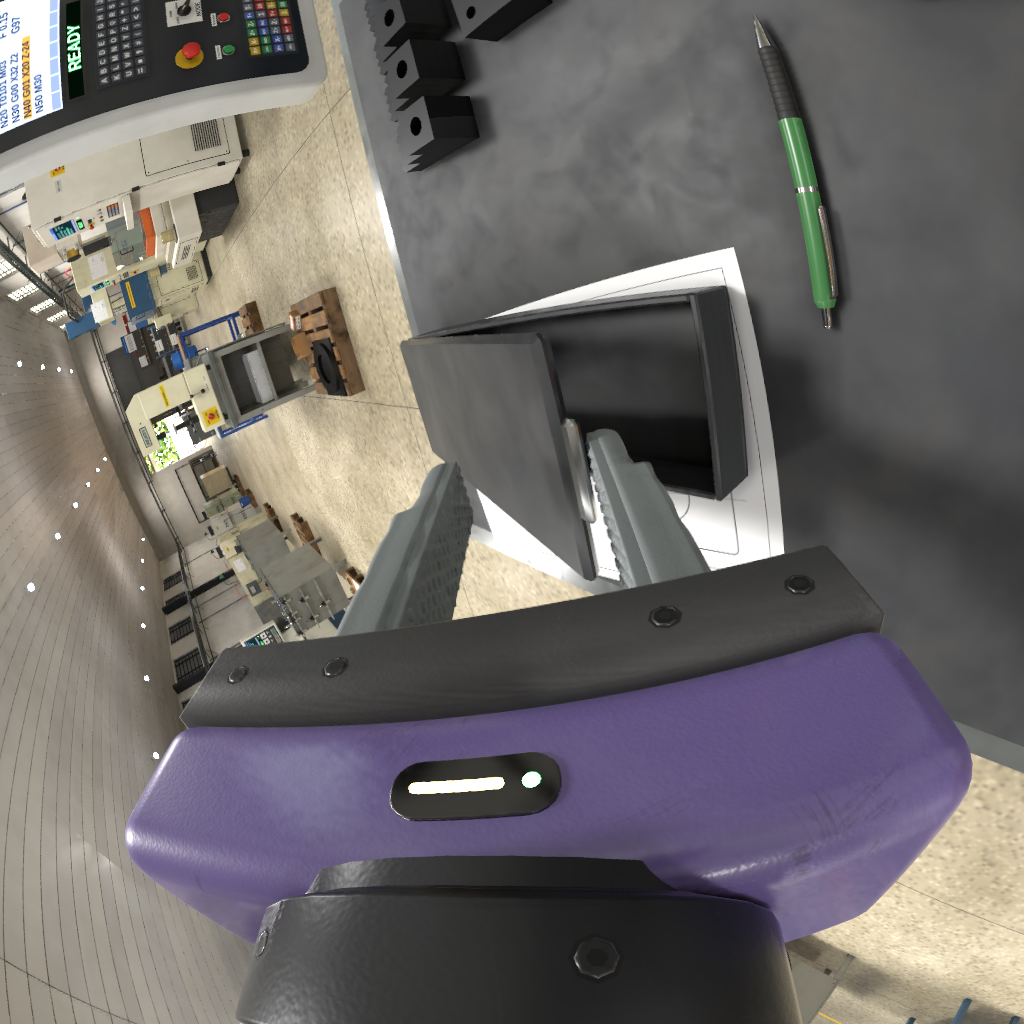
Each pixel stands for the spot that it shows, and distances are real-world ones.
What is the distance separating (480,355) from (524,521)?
3.28 inches

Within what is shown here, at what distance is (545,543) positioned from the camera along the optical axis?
0.754 feet

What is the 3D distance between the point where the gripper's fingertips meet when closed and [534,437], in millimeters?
17

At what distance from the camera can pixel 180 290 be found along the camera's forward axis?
513.1 centimetres

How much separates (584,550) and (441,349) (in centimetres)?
14.5

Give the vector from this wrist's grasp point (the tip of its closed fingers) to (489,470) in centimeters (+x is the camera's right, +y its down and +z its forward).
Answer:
(-1.8, -0.9, 8.7)

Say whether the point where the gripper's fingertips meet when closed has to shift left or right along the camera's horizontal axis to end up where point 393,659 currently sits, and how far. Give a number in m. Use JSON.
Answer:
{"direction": "left", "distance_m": 0.024}

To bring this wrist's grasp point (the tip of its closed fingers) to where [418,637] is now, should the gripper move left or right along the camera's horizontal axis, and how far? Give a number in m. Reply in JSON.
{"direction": "left", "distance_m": 0.020}

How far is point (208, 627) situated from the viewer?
1227.3cm

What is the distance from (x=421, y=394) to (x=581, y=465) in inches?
9.18

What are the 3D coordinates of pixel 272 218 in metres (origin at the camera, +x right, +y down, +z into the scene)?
(-1.751, -2.146, 2.978)

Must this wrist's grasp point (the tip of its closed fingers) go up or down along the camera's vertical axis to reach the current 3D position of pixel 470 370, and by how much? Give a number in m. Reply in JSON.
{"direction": "up", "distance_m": 0.054}

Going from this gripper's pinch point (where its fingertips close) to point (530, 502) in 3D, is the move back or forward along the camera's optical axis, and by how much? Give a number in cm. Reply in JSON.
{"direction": "forward", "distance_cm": 4.2}

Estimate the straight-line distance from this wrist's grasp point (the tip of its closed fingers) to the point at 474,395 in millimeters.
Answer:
77

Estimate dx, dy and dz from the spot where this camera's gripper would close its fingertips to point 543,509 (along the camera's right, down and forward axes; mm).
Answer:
(8, 12, 29)

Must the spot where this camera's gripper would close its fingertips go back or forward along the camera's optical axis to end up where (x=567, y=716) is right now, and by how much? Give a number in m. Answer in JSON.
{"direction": "back", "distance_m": 0.130}

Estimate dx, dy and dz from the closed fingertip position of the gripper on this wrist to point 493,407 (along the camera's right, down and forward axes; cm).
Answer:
(-1.4, -3.4, 3.8)

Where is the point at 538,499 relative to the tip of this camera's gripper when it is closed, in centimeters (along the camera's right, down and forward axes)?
(0.5, 0.8, 3.0)

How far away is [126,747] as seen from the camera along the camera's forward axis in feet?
17.357

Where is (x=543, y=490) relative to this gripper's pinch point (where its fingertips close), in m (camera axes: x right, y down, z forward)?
(0.007, 0.004, 0.020)
